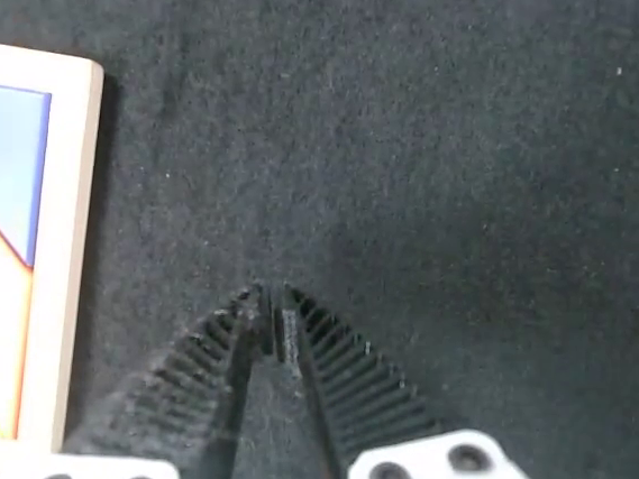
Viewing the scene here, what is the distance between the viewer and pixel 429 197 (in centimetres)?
15.1

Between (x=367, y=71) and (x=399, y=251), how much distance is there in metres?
0.05

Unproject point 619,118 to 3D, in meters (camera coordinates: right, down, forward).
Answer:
(0.087, -0.035, 0.150)

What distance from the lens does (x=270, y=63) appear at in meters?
0.15

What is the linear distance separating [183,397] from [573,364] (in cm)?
12.1

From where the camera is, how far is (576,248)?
154mm

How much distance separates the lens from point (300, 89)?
0.483ft

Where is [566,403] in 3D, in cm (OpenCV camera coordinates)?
(7.5, 5.0, 15.8)

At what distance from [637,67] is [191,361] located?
147 millimetres

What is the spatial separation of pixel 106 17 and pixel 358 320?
0.375ft

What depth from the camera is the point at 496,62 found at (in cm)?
14.8

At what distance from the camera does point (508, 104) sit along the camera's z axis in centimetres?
14.9

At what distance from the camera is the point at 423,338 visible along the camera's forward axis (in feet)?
0.51

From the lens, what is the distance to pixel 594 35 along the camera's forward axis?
0.15 metres

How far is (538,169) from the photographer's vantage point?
0.496ft

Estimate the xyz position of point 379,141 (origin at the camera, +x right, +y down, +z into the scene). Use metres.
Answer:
(0.017, -0.029, 0.149)

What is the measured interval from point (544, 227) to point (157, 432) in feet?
0.40
